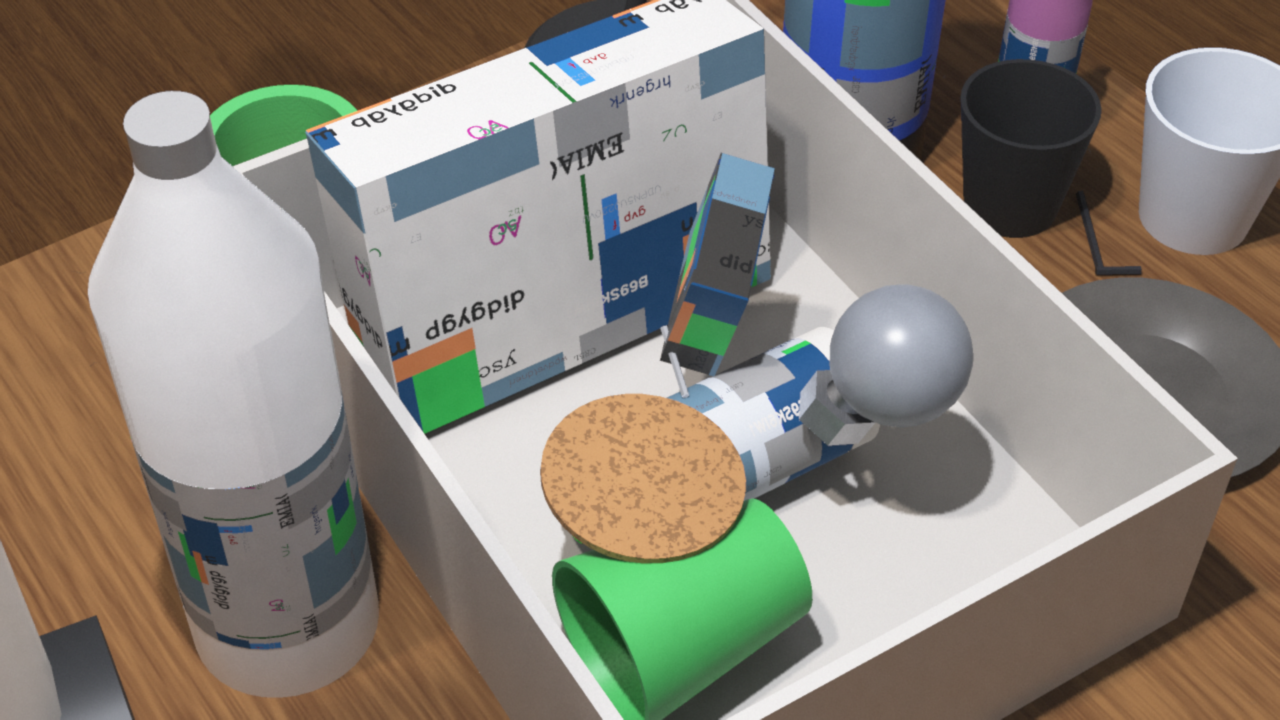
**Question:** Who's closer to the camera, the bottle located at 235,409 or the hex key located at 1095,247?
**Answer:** bottle

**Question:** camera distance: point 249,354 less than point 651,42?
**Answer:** Yes.

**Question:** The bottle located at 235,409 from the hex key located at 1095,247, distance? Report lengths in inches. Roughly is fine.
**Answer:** 21

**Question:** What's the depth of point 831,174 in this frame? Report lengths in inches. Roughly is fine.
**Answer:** 40

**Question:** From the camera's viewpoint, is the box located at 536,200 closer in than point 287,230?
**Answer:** No.

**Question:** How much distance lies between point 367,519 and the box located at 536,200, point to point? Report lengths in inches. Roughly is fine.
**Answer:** 7

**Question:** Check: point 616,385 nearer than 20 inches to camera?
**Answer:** No.

